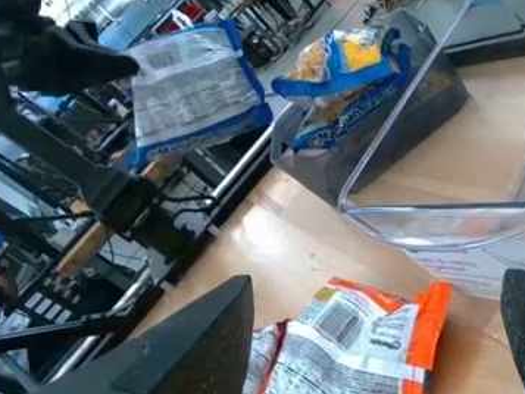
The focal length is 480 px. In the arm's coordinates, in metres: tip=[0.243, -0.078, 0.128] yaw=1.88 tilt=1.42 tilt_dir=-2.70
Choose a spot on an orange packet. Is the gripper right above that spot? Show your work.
Orange packet: pixel (350, 362)
Where the gripper would land: below the image
Error right in the image ~ -0.106 m
Error up in the image ~ 0.116 m
Image right, in the arm's axes = (cos(yaw), sin(yaw)) = (cos(1.88), sin(1.88)) = (-0.304, 0.953)
Image up, in the arm's axes = (-sin(yaw), cos(yaw)) = (-0.953, -0.304)
Move = error right * image right + error up * image up = -0.106 * (-0.304, 0.953) + 0.116 * (-0.953, -0.304) = (-0.078, -0.136) m
New position = tip + move = (0.243, -0.078) + (-0.078, -0.136) = (0.165, -0.214) m
Length of the move = sqrt((-0.078)**2 + (-0.136)**2) = 0.157 m
Lined up (within 0.02 m)? 0.157 >= 0.02, so no
